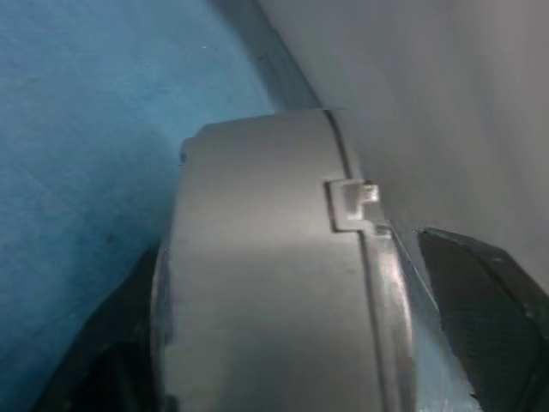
Estimate the camera's range to the surface at (13,389).
Options: 3.2 cm | 6.8 cm
Answer:
6.8 cm
Which is at less depth: the surface at (208,138) or the surface at (245,378)?
Options: the surface at (245,378) | the surface at (208,138)
Answer:
the surface at (245,378)
Where along the depth axis is the housing near (257,275), counting from the camera?
Options: 5.9 cm | 4.1 cm | 2.9 cm | 8.6 cm
Answer:
5.9 cm
